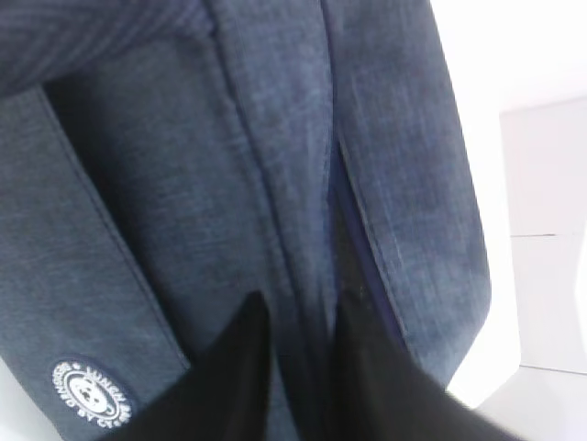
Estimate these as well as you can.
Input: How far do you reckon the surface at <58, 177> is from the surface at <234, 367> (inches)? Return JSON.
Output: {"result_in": 2.4}
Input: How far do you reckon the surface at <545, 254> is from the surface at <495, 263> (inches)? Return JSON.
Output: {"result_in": 9.5}
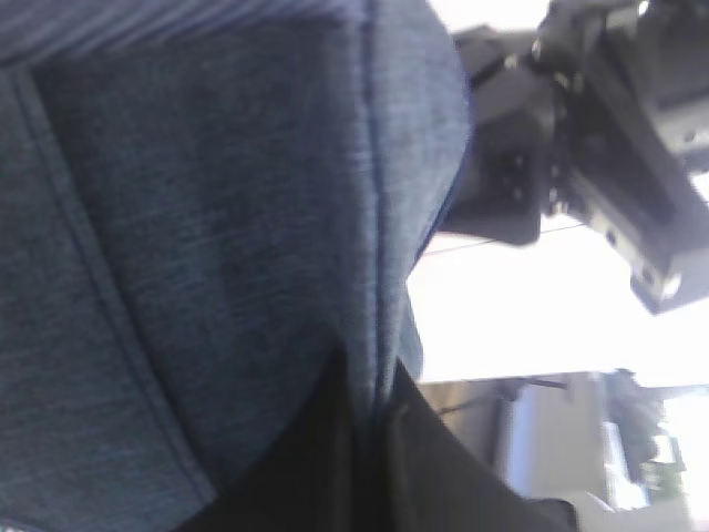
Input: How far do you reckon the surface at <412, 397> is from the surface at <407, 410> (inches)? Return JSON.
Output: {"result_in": 0.2}
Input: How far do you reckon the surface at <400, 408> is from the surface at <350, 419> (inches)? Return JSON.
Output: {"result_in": 0.3}
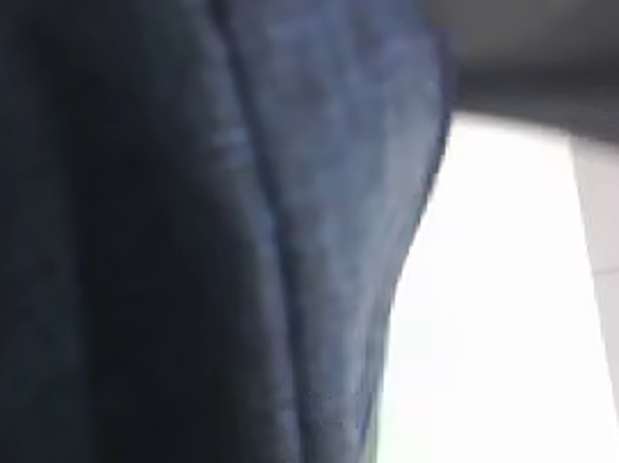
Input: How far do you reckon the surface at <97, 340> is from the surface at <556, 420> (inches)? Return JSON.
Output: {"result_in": 23.1}
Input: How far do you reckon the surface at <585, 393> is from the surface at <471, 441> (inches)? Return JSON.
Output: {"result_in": 6.8}
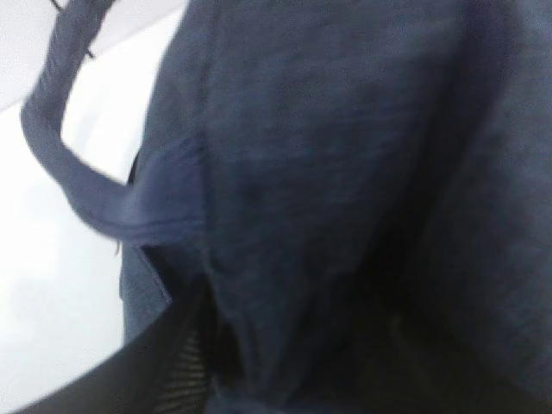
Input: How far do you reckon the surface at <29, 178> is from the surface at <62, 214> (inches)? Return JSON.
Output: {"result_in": 2.1}
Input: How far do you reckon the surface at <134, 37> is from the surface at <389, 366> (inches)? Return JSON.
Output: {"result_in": 16.6}
